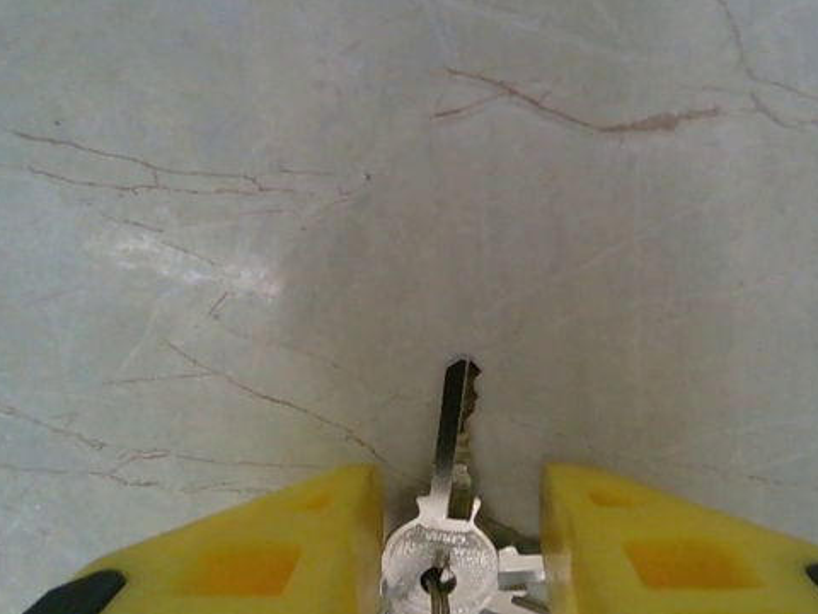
From the wrist cam's viewpoint, getting the tool on the key at <450, 432> means going up.
